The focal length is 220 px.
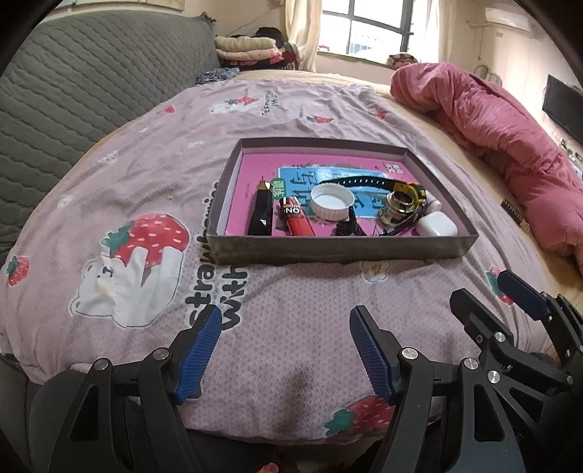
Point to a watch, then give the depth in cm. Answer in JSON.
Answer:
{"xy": [402, 198], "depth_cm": 23.2}

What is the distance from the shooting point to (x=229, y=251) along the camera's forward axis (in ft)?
0.658

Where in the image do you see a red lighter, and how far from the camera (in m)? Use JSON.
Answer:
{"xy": [297, 219], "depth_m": 0.230}

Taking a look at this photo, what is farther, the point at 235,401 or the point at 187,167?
the point at 187,167

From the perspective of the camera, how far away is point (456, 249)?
0.215 metres

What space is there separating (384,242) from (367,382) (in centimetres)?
12.6

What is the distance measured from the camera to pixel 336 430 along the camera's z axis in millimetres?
138

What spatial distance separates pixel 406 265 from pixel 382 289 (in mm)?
45

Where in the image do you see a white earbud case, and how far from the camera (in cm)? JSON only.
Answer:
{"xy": [437, 224], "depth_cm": 22.1}

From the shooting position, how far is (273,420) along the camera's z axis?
0.135m

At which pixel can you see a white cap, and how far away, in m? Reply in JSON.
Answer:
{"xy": [331, 201], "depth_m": 0.253}

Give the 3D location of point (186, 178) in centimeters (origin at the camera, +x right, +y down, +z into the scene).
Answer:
(-14.9, -10.5, 29.7)

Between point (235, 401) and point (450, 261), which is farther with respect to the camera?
point (450, 261)

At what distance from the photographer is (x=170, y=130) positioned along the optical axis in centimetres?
43.2

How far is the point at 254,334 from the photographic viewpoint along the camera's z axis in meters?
0.171

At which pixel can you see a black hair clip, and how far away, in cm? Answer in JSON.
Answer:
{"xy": [349, 225], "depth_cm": 22.3}

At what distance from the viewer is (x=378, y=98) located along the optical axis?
0.638 metres

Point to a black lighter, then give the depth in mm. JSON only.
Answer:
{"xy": [261, 214], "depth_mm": 221}

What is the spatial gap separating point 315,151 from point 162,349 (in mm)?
362

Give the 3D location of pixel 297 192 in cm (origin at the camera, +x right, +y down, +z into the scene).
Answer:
(1.2, -7.3, 28.1)

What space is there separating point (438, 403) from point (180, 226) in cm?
31.9

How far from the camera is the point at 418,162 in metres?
0.321
